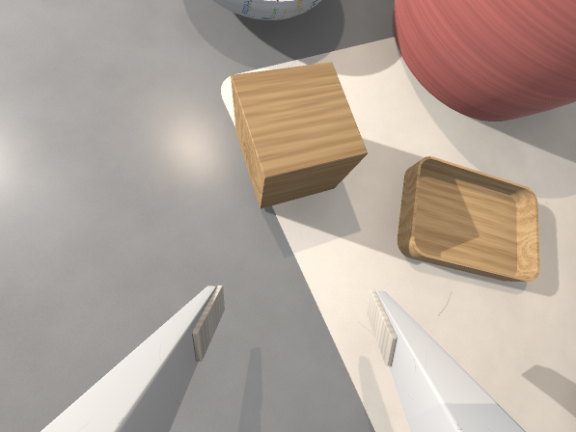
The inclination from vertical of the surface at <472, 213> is 90°.
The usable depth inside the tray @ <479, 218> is 1.4 cm.
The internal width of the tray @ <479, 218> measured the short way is 6.7 cm.
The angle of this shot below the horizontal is 74°.
